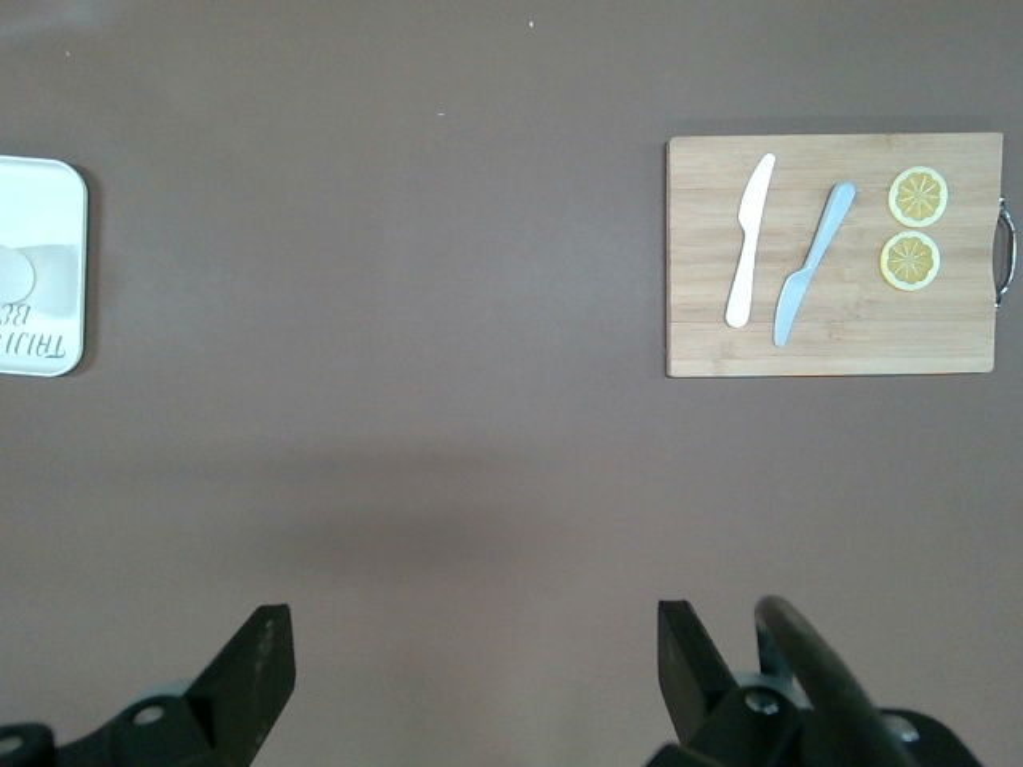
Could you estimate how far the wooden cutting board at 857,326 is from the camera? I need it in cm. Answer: 62.3
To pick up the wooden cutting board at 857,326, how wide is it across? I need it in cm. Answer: 32.7
